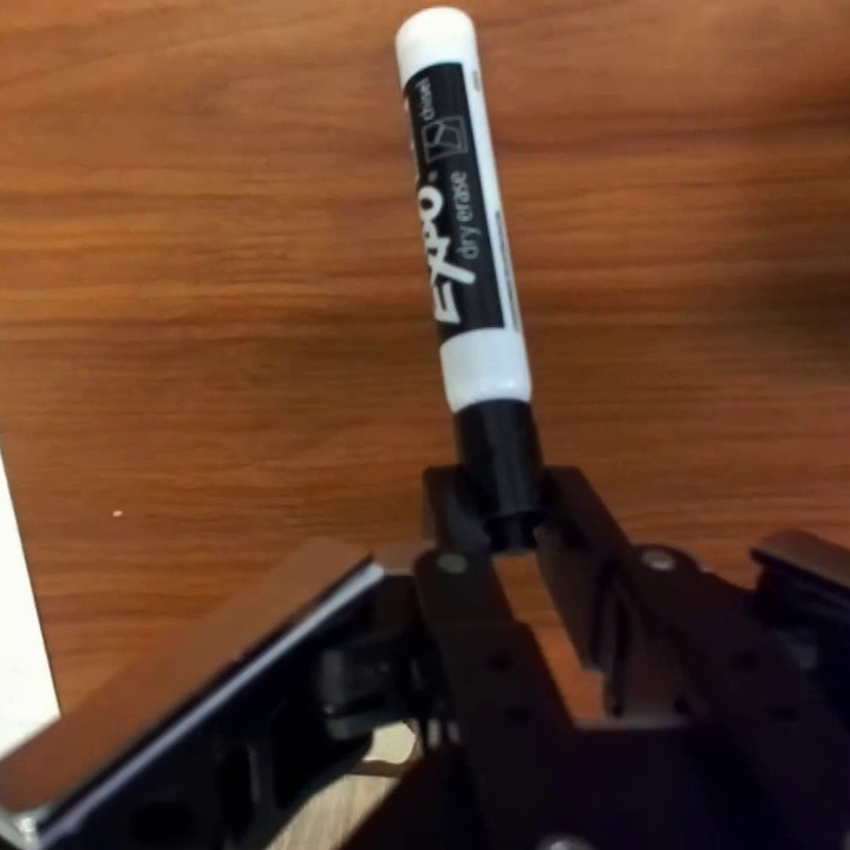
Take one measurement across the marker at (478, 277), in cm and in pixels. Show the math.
True size ≈ 1.6 cm
Edge pixels: (429, 285), (511, 272)
Size in pixels = √((511 − 429)² + (285 − 272)²) = 83 px
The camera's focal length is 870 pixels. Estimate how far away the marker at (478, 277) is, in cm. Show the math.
Distance from the camera = focal length × true size ÷ size in pixels = 870 × 1.6 ÷ 83 = 16.8 cm
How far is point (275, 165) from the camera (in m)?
0.226
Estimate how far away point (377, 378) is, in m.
0.246
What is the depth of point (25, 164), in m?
0.232
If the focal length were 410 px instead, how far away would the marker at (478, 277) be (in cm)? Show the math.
Distance from the camera = focal length × true size ÷ size in pixels = 410 × 1.6 ÷ 83 = 7.9 cm
